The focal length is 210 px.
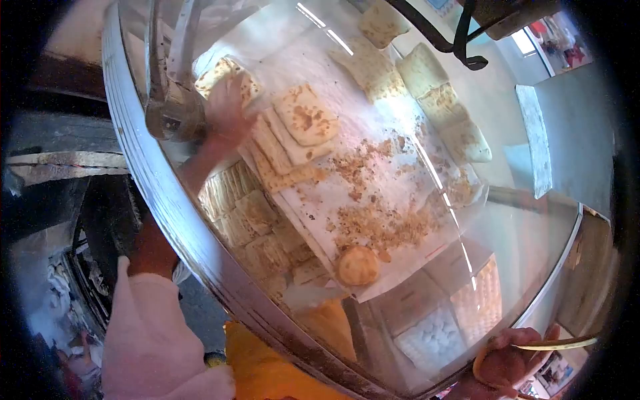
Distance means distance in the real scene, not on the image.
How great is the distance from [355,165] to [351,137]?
69 millimetres

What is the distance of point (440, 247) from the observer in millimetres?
442

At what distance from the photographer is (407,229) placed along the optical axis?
1.599 ft

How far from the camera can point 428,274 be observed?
0.83 meters

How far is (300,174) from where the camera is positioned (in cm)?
46.1

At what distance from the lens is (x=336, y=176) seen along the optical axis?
1.602 feet

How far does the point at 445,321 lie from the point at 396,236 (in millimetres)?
622

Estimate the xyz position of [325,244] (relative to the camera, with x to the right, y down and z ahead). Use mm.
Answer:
(27, 102, 504)

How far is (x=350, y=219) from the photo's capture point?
502 millimetres

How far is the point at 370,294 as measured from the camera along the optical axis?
0.46m

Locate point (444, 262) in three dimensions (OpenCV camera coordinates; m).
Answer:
(0.645, 0.297, 0.845)

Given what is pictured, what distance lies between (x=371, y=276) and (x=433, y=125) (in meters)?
0.42

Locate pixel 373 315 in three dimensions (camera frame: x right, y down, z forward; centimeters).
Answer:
(24.8, 47.6, 75.2)

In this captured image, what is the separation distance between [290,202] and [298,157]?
10.8 cm

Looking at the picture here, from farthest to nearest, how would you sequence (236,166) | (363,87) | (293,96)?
(236,166) → (363,87) → (293,96)

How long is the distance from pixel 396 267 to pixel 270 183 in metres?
0.37

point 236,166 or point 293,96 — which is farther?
point 236,166

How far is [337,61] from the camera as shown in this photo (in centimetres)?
44.8

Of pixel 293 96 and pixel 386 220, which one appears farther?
pixel 386 220

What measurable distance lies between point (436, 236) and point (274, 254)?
594mm

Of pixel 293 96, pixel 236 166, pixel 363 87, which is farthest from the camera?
pixel 236 166

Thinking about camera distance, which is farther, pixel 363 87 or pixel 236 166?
pixel 236 166

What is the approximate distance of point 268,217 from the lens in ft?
2.51
